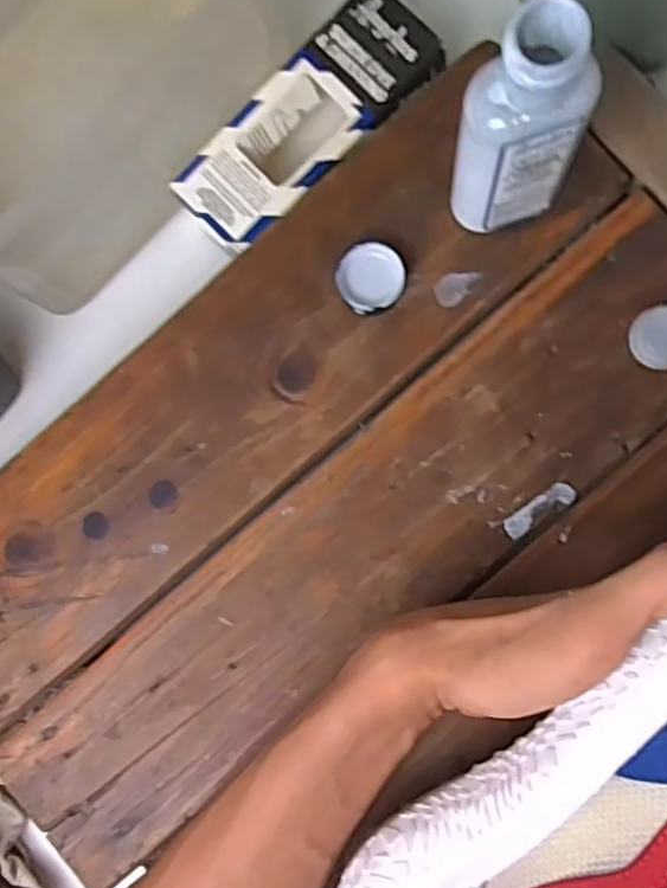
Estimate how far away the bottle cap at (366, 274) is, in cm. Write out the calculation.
Endpoints: (369, 240), (369, 316)
True size ≈ 3.5 cm
Apparent size = 316 − 240 = 76 px
Focal length ≈ 720 px
Distance = focal length × true size ÷ apparent size = 720 × 3.5 ÷ 76 = 33.2 cm
